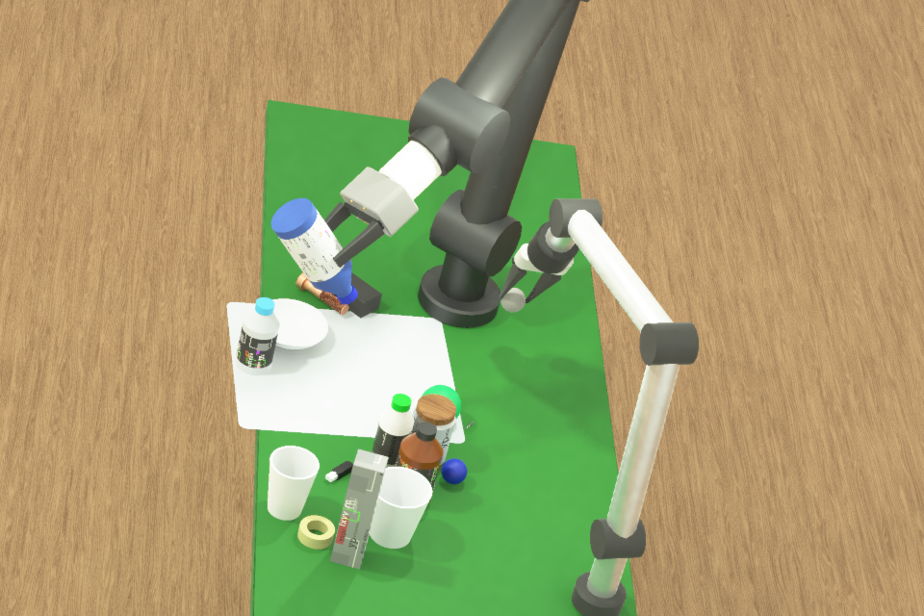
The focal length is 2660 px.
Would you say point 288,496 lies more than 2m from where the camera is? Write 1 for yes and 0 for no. 1
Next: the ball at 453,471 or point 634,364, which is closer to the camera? The ball at 453,471.
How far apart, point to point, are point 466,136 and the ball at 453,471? Approximately 0.53m.
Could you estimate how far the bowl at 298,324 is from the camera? Approximately 4.34m.
